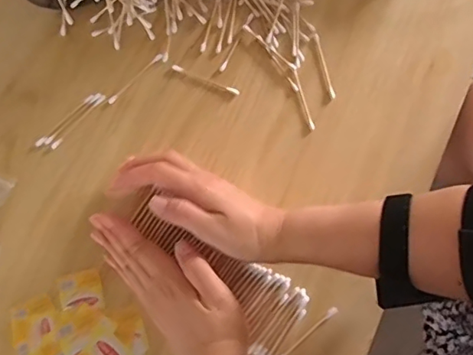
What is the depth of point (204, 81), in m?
0.532
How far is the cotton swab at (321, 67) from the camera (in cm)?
54.3
